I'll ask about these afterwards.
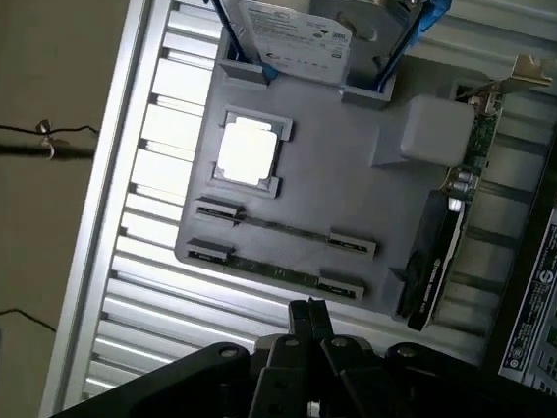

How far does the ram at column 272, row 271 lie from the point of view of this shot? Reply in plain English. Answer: Looking through the camera, the ram at column 272, row 271 is about 31.6 cm away.
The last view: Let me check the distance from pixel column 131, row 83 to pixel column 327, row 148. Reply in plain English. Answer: distance from pixel column 131, row 83 to pixel column 327, row 148 is roughly 18.0 cm
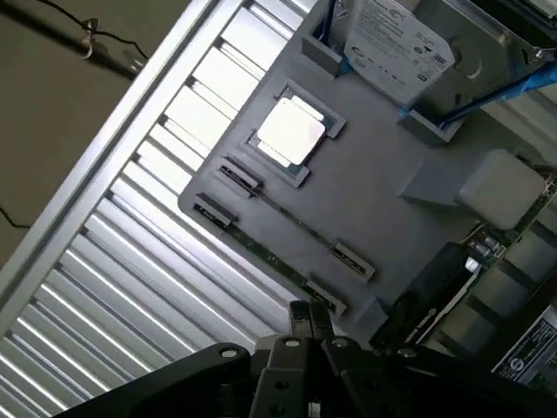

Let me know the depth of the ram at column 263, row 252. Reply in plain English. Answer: Looking through the camera, the ram at column 263, row 252 is about 30.1 cm away.
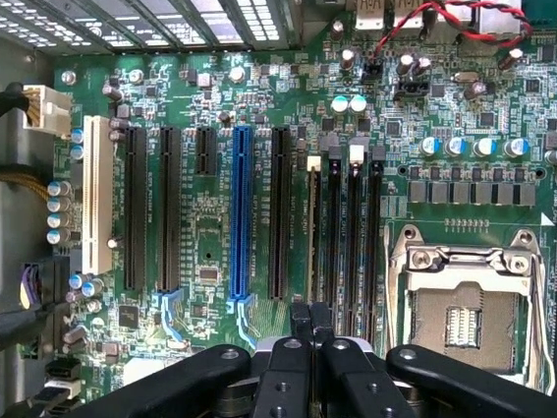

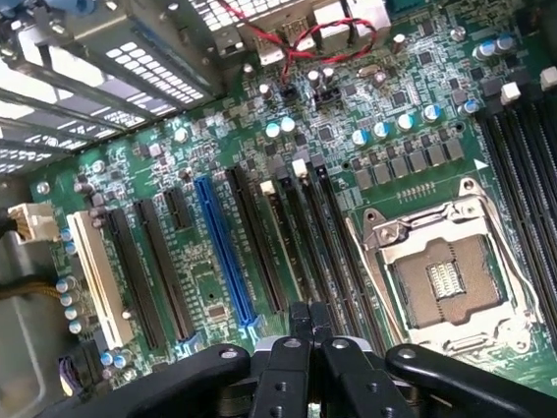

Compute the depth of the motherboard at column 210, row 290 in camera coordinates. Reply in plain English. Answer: From the lens, the motherboard at column 210, row 290 is about 23.9 cm away.
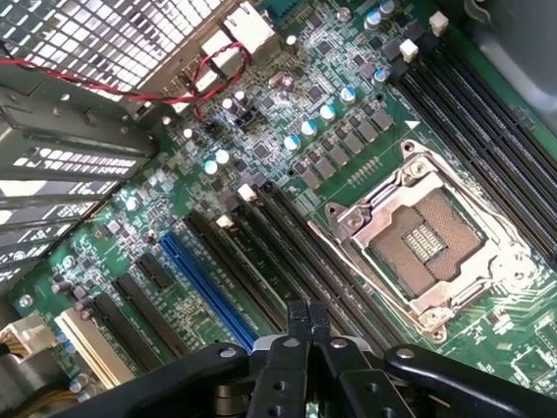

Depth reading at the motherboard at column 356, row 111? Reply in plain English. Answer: By my estimate, the motherboard at column 356, row 111 is 22.2 cm from the camera.
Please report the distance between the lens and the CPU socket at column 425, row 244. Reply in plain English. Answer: The camera's distance to the CPU socket at column 425, row 244 comes out to 21.9 cm.
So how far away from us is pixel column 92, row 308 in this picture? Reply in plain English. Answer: From the viewpoint of this photo, pixel column 92, row 308 is 24.0 cm away.
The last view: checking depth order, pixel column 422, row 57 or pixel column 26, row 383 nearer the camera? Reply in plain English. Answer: Between pixel column 422, row 57 and pixel column 26, row 383, the one closer to the camera is pixel column 422, row 57.
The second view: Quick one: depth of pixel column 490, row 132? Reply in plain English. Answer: In camera coordinates, pixel column 490, row 132 has a depth of 29.9 cm.
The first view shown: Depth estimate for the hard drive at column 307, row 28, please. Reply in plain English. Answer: The hard drive at column 307, row 28 appears at a camera distance of 20.6 cm.
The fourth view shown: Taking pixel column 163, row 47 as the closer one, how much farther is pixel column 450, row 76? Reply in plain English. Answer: Along the optical axis, pixel column 450, row 76 is offset behind pixel column 163, row 47 by 6.1 cm.
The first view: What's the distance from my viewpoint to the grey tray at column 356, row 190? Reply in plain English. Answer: Relative to the camera, the grey tray at column 356, row 190 sits at a depth of 31.3 cm.
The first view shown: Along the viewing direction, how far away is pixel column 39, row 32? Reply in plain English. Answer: Pixel column 39, row 32 sits 117.1 cm from the camera.
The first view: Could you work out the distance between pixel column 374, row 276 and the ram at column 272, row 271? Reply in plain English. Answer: The real-world distance between pixel column 374, row 276 and the ram at column 272, row 271 is approximately 8.3 cm.
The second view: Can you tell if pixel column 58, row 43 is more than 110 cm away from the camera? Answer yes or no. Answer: No.
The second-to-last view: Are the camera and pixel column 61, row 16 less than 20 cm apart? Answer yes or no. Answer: Yes.
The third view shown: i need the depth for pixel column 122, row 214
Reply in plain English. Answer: The depth of pixel column 122, row 214 is 22.0 cm.
